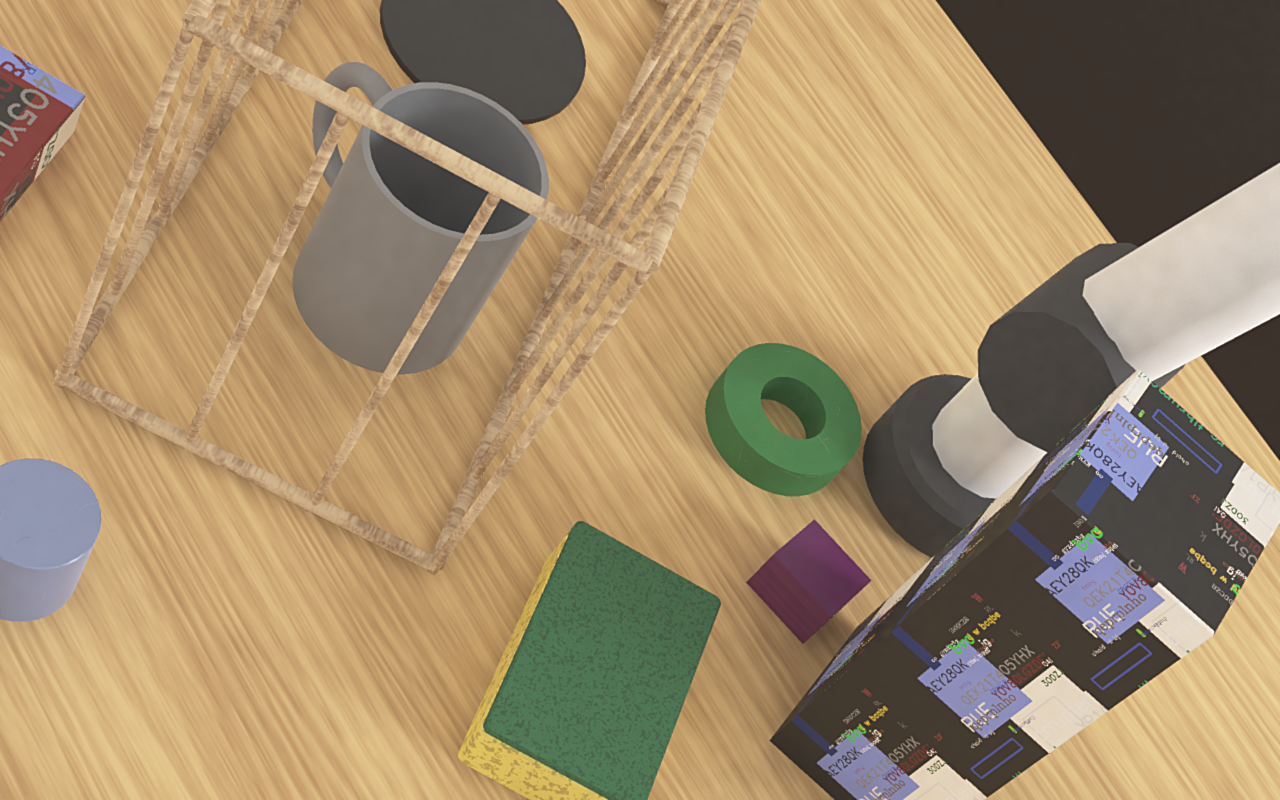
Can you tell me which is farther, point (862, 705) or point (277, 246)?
point (862, 705)

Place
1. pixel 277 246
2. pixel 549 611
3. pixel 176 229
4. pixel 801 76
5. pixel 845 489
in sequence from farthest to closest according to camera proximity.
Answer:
pixel 801 76 → pixel 845 489 → pixel 176 229 → pixel 549 611 → pixel 277 246

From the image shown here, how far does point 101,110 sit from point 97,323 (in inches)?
4.42

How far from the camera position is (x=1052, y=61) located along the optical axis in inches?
58.38

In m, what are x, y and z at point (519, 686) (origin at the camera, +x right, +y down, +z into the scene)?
(-0.044, 0.105, 0.767)

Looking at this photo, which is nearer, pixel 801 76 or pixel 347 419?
pixel 347 419

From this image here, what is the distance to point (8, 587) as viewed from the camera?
0.717 metres

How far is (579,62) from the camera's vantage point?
0.998 m

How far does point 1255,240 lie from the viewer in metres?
0.762

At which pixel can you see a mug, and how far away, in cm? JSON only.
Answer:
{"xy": [392, 248], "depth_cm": 79.9}

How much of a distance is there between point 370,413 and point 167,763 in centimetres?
14.1

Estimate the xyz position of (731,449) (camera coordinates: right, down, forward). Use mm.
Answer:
(39, 21, 903)

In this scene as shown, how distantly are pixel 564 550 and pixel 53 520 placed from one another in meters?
0.195

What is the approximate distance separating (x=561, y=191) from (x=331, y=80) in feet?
0.472

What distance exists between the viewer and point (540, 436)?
2.872 ft

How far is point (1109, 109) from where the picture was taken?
4.781 feet

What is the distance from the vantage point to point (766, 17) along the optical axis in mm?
1078

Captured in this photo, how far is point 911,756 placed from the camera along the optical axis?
0.797m
